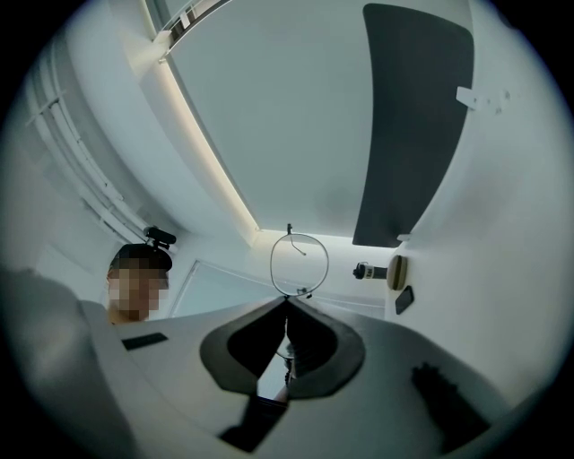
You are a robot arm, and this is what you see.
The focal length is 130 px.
### Which of the point at [189, 271] and the point at [277, 184] is the camera farther from?
point at [189, 271]

### Which of the point at [196, 239] and the point at [180, 161] is the camera farther from?
point at [196, 239]

### Which of the point at [235, 257] and the point at [308, 139] is the camera farther from?
point at [235, 257]

### depth of the point at [222, 270]
In cm, please. Leave out the unit.
116

### How far does the point at [222, 270] sit from the point at [196, 239], in cm? Leave out the unit.
62

